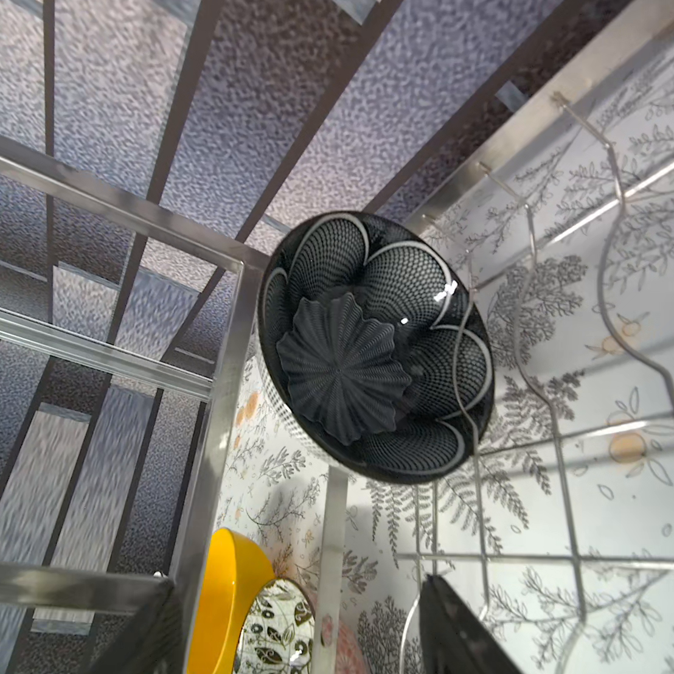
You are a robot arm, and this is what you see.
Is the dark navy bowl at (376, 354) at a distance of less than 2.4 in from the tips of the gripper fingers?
No
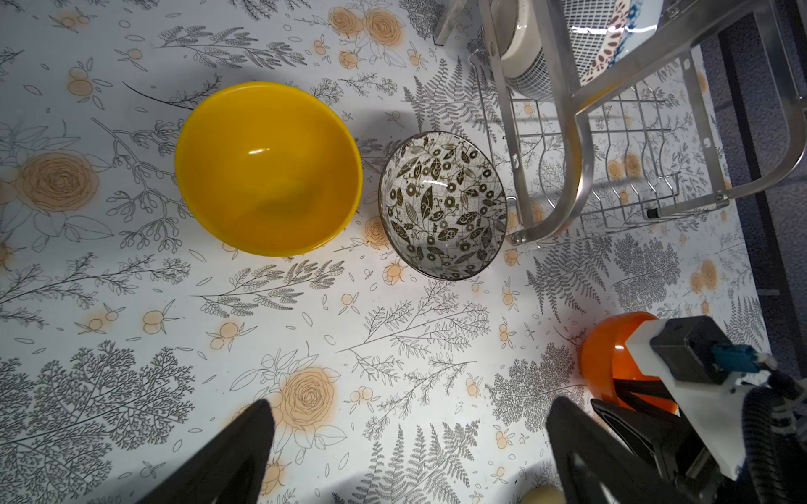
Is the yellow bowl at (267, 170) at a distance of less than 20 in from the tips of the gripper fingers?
Yes
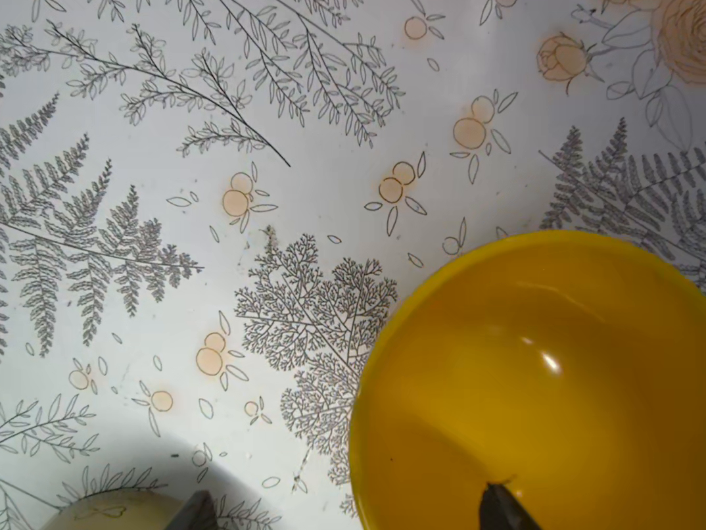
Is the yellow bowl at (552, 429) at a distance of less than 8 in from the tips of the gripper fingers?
Yes
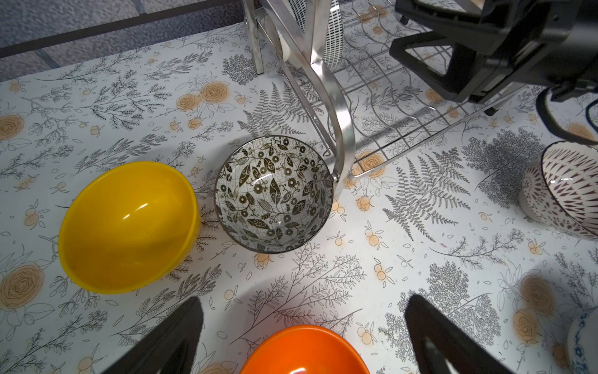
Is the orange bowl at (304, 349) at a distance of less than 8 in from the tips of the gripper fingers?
Yes
